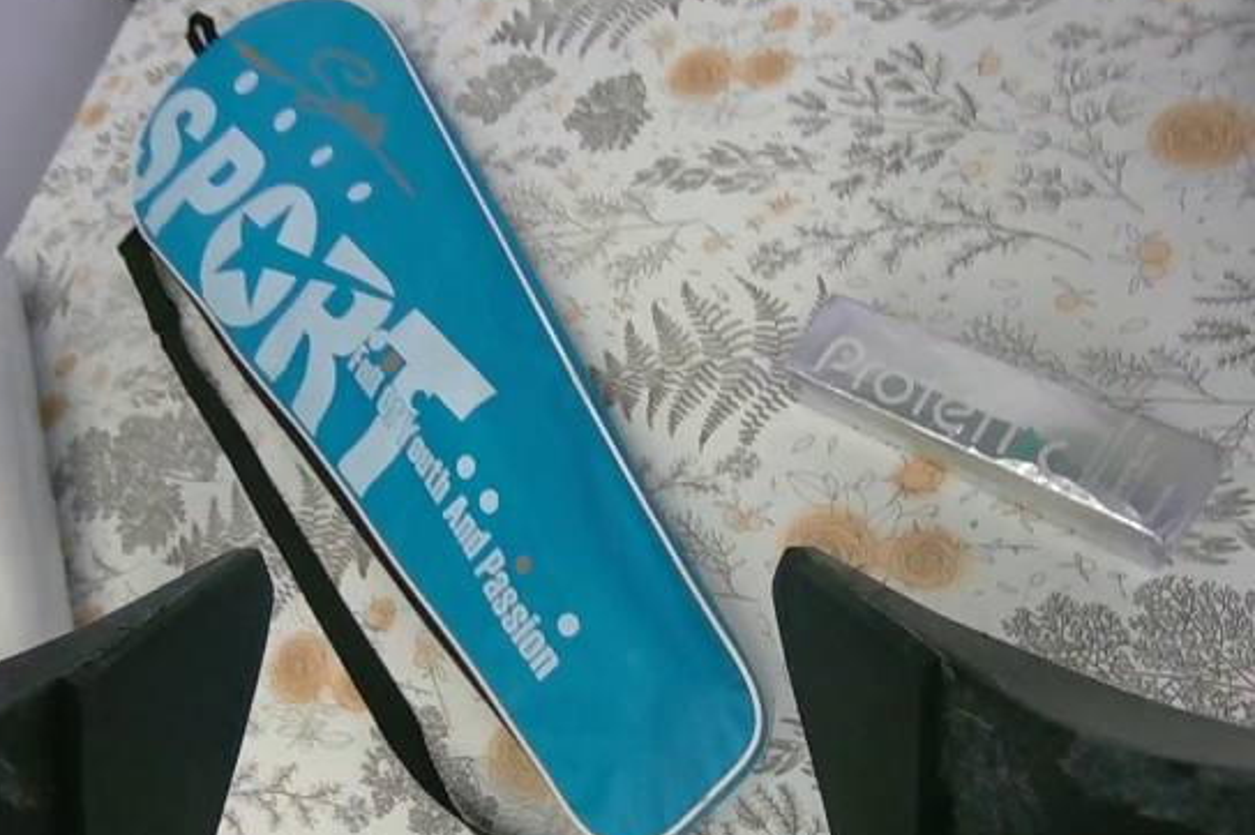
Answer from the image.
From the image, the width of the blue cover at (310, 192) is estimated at 146 millimetres.
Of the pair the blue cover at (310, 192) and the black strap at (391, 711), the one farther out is the blue cover.
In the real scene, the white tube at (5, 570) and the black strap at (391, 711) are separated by 275 millimetres, point to point.
